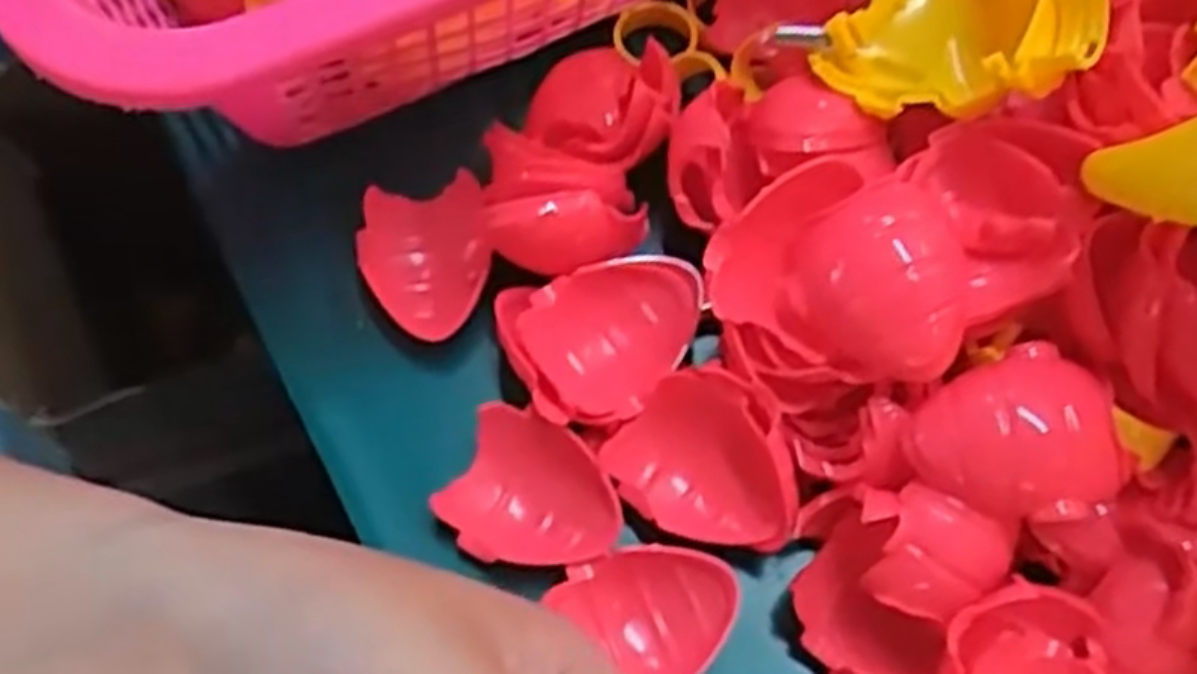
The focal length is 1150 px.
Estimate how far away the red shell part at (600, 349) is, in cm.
29.5
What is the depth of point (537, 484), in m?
0.278
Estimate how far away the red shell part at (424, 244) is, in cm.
31.1
